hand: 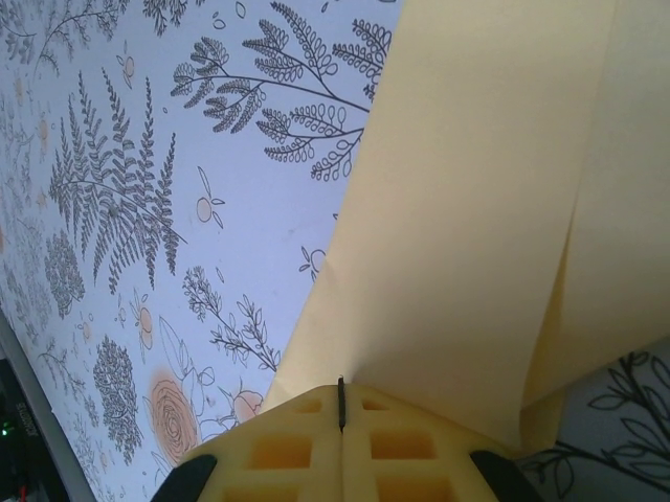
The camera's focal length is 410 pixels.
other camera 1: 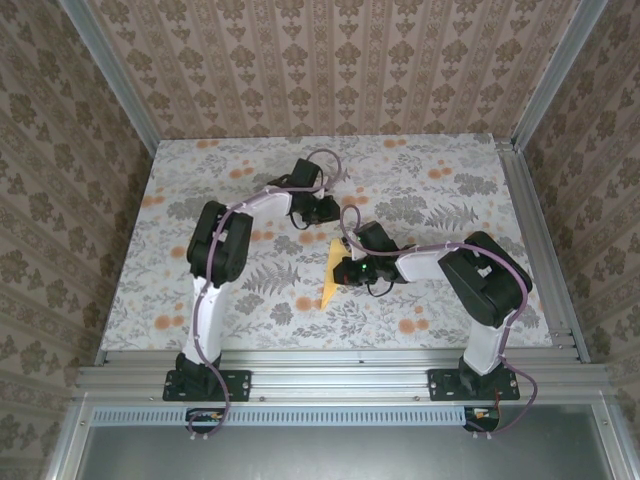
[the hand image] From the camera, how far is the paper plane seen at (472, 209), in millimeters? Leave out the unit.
67
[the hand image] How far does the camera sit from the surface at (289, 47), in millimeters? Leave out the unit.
98
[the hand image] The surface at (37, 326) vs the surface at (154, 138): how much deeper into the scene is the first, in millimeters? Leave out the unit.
151
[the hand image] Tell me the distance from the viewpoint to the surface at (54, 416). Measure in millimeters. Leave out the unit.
298
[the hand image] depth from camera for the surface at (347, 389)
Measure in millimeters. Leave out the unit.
86
